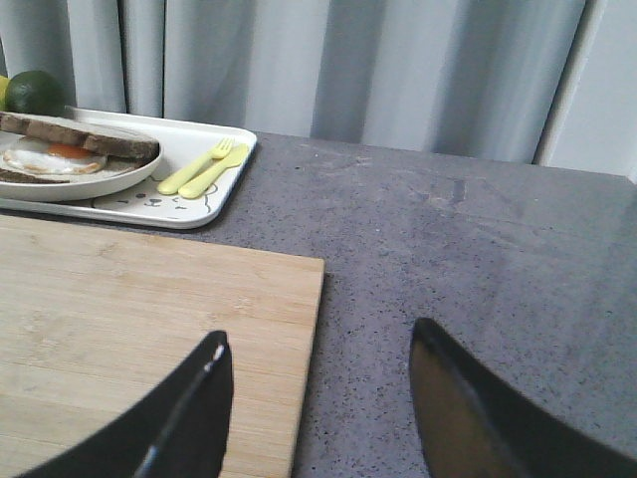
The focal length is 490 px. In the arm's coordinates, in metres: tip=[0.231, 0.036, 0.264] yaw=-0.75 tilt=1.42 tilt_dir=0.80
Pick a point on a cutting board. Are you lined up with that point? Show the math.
Cutting board: at (119, 328)
Spot straight below the gripper: below the picture
Offset right in the picture ≈ -0.123 m
Offset up in the picture ≈ 0.163 m
Picture right, in the arm's axes = (cos(yaw), sin(yaw)) = (cos(-0.75), sin(-0.75)) = (0.732, -0.682)
Picture up, in the arm's axes = (-sin(yaw), cos(yaw)) = (0.682, 0.732)
Move = offset right × picture right + offset up × picture up = -0.123 × (0.732, -0.682) + 0.163 × (0.682, 0.732) = (0.021, 0.203) m
Goal = tip + move = (0.231, 0.036) + (0.021, 0.203) = (0.252, 0.239) m
Distance to move = √(0.021² + 0.203²) = 0.204 m
Lined up (within 0.02 m)? 0.204 ≥ 0.02, so no
